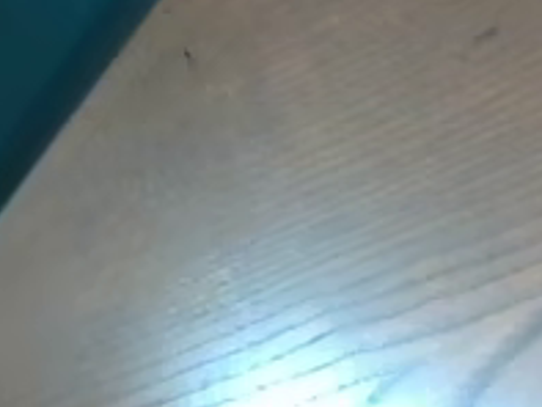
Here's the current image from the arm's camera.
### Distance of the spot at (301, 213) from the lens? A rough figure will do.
It's about 14 inches away.

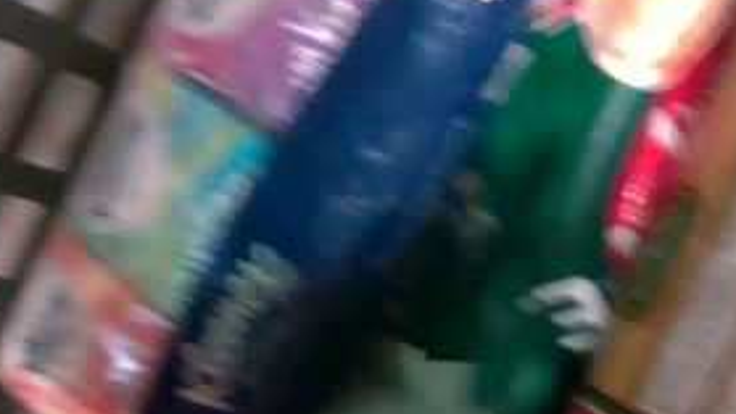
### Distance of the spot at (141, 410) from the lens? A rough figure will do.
It's about 8 inches away.

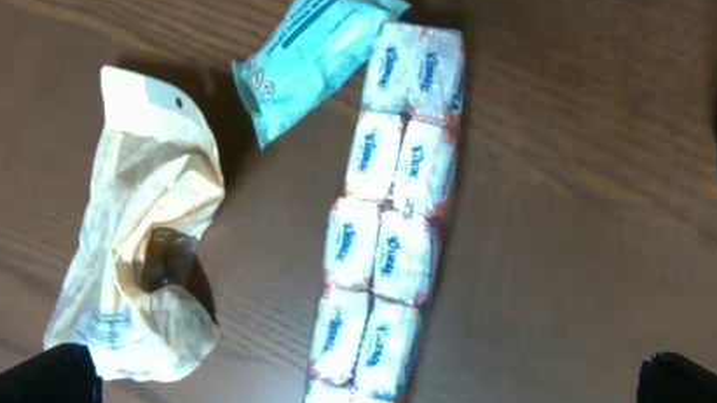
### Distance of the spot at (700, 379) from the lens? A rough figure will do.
It's about 3 inches away.

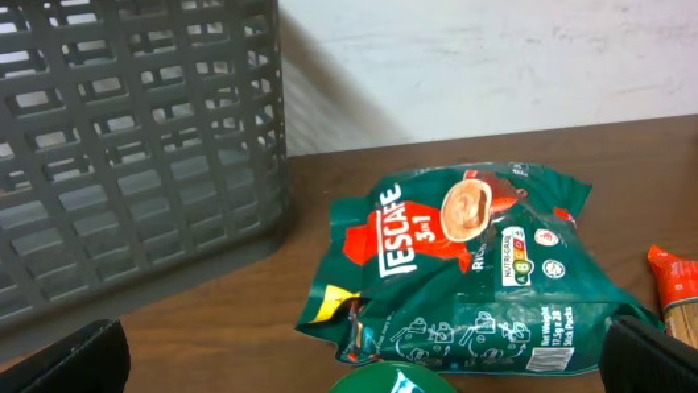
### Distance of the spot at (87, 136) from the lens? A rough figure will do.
It's about 11 inches away.

